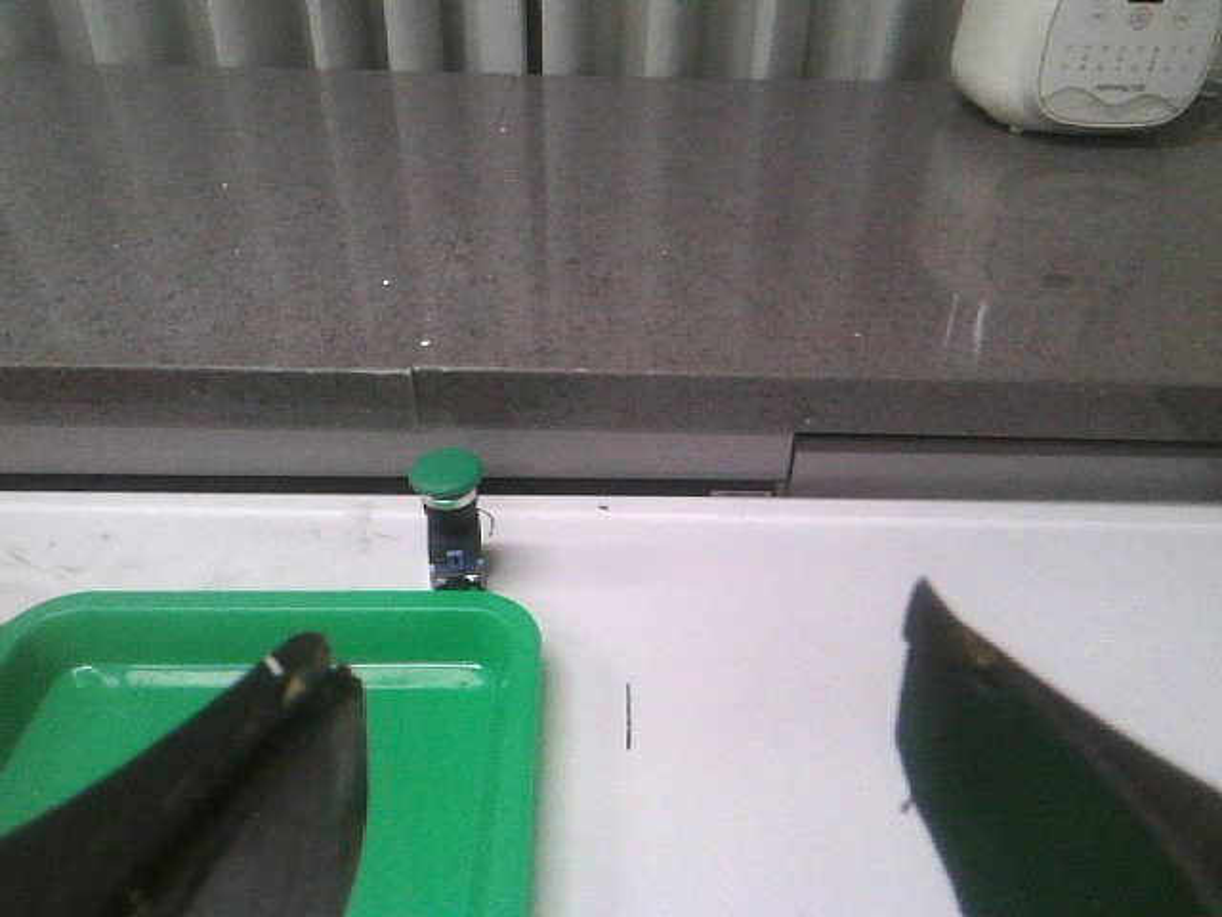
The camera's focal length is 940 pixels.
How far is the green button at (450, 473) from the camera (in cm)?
48.9
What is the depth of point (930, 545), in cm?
55.8
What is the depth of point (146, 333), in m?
0.565
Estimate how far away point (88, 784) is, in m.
0.418
